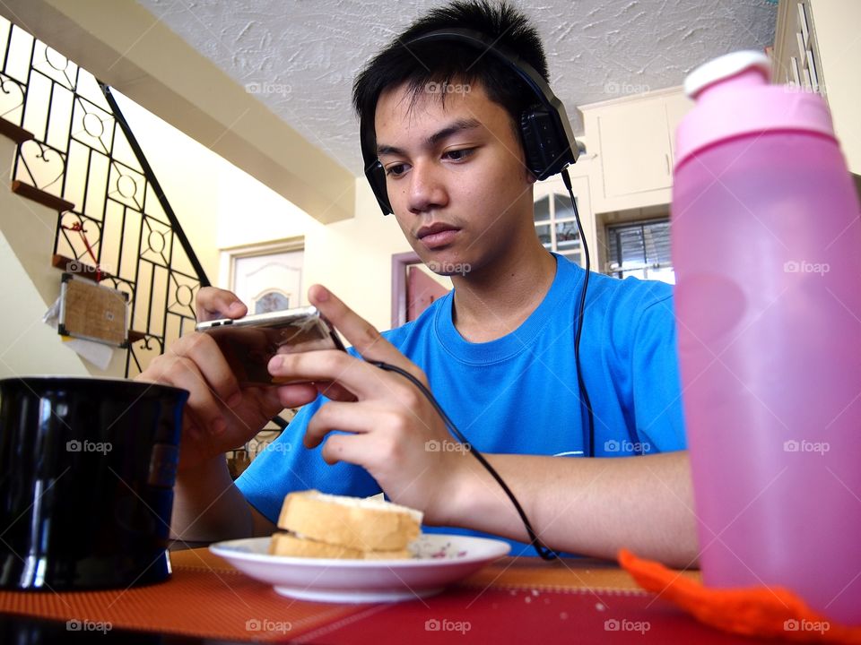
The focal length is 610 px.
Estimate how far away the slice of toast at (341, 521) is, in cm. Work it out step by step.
Edges: (282, 505), (419, 535)
Actual size ≈ 8.7 cm
Size in the image = √((419 - 282)² + (535 - 505)²) = 140 px
Depth = focal length × actual size / size in the image = 610 × 8.7 / 140 = 37.9 cm
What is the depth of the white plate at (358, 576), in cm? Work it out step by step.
Edges: (214, 555), (510, 549)
Actual size ≈ 16.1 cm
Size in the image = √((510 - 214)² + (555 - 549)²) = 296 px
Depth = focal length × actual size / size in the image = 610 × 16.1 / 296 = 33.2 cm
